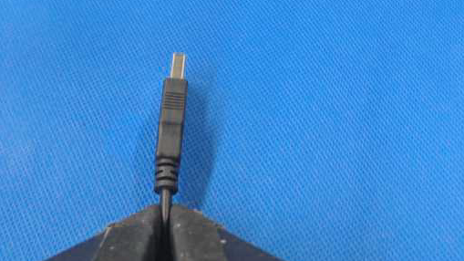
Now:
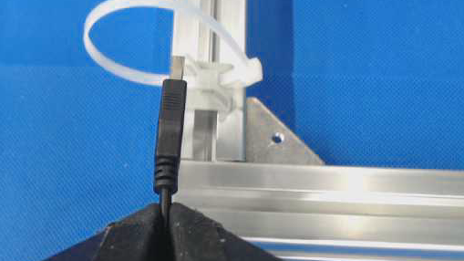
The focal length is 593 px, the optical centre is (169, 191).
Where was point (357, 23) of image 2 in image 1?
out of view
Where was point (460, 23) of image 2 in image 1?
out of view
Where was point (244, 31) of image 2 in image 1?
out of view
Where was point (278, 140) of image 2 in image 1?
out of view
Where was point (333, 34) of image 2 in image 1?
out of view
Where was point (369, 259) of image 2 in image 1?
out of view
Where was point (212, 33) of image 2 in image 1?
out of view
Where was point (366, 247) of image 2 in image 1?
out of view
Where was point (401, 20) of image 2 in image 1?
out of view
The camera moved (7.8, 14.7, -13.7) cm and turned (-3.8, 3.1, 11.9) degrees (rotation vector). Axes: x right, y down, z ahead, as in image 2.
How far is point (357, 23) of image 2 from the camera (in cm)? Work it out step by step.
In image 1: out of view, so can't triangulate
Depth ~ 27.0 cm
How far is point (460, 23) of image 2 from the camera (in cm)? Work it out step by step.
In image 1: out of view, so can't triangulate
Depth ~ 26.7 cm
